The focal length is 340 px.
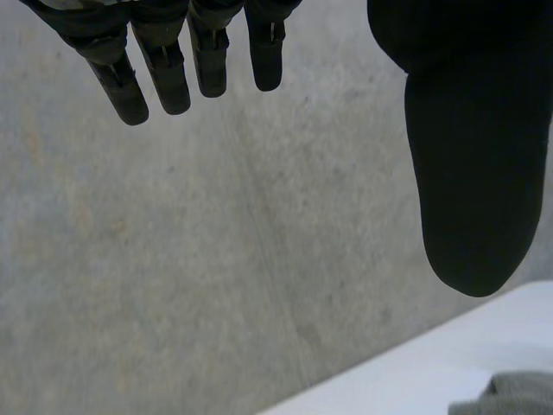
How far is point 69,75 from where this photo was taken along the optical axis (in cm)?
61.3

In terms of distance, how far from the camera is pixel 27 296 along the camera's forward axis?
1.823ft

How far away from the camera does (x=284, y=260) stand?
2.257 ft

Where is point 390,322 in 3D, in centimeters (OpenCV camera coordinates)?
(24.5, 24.3, 73.5)

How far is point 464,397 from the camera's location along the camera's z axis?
0.524 meters

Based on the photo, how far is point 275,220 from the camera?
0.693m

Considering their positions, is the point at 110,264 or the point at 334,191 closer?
the point at 110,264

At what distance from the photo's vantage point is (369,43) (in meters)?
0.821

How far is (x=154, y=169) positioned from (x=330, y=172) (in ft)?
1.195

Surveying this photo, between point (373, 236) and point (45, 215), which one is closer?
point (45, 215)

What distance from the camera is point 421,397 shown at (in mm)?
546

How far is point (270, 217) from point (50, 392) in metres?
0.475

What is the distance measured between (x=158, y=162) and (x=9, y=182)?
24.3cm

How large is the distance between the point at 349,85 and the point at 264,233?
403 mm

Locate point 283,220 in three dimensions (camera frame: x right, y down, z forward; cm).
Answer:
(1.3, 2.2, 69.9)

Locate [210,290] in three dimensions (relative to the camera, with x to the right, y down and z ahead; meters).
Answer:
(-0.126, 0.150, 0.638)

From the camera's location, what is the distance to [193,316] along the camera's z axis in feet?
2.047

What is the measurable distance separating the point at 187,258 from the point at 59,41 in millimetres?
461

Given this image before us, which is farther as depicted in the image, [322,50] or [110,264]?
[322,50]

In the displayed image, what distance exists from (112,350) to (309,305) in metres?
0.369

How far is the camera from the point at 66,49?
618 millimetres
